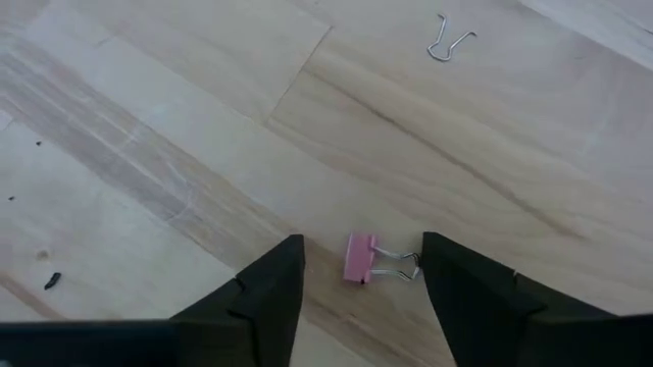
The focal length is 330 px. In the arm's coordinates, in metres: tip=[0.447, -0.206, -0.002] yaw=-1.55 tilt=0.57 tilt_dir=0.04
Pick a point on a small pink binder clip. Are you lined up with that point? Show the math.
Small pink binder clip: at (359, 258)
Where the gripper would land: (359, 244)
Error right in the picture ≈ 0.000 m
Error up in the picture ≈ -0.005 m
Picture right, in the arm's axes = (cos(yaw), sin(yaw)) = (cos(-1.55), sin(-1.55)) = (0.021, -1.000)
Picture up, in the arm's axes = (-sin(yaw), cos(yaw)) = (1.000, 0.021)
Move = error right * picture right + error up * picture up = 0.000 * (0.021, -1.000) + (-0.005) * (1.000, 0.021) = (-0.005, 0.000) m
Goal = tip + move = (0.447, -0.206) + (-0.005, 0.000) = (0.442, -0.206) m
Length of the move = sqrt((-0.005)^2 + 0.000^2) = 0.005 m
Lined up (within 0.02 m)? 0.005 < 0.02, so yes
